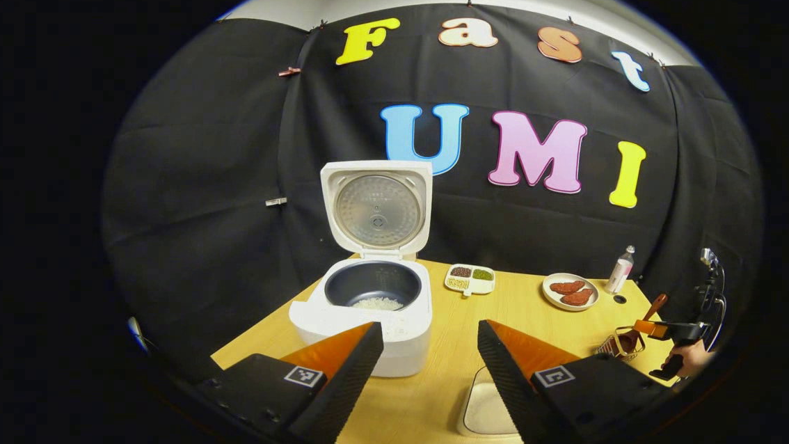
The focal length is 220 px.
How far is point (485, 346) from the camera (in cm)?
12.0
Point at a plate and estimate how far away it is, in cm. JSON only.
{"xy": [570, 292], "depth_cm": 56.8}
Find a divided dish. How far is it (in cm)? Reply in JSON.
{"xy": [469, 278], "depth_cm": 68.9}
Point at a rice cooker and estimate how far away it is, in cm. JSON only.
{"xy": [370, 316], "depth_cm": 29.6}
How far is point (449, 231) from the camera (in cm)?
82.3
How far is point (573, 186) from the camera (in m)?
0.669
